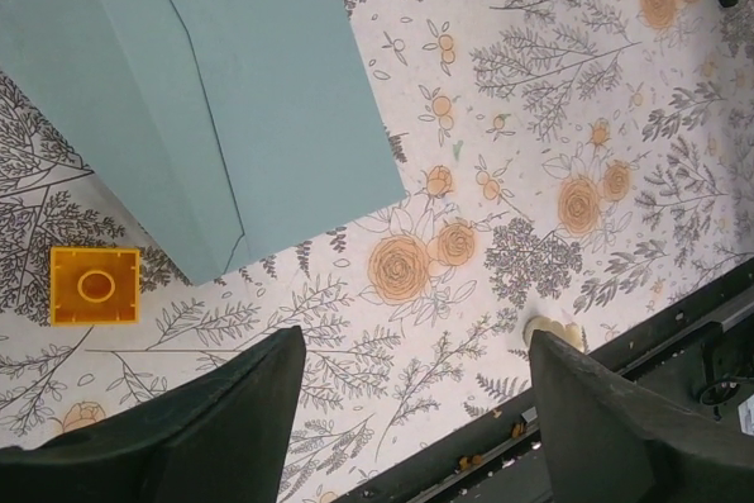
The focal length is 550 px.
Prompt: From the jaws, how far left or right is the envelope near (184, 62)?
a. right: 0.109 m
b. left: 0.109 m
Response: b.

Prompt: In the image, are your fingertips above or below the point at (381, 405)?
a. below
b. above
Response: b.

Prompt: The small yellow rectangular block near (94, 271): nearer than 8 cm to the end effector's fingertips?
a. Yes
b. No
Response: b.

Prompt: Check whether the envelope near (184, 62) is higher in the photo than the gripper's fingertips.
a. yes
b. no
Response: a.

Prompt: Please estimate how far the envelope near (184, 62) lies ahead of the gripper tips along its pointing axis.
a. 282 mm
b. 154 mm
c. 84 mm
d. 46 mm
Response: b.

